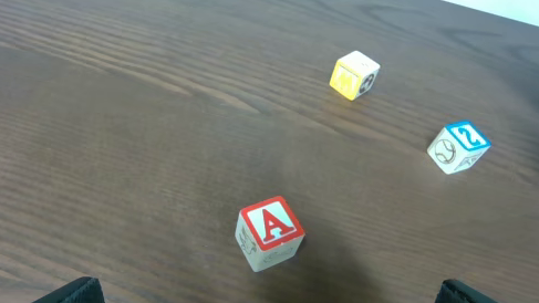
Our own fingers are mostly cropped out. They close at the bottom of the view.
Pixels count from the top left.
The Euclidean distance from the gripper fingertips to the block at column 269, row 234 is 11.0cm.
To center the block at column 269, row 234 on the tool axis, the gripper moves 0.3cm right and 5.1cm down.
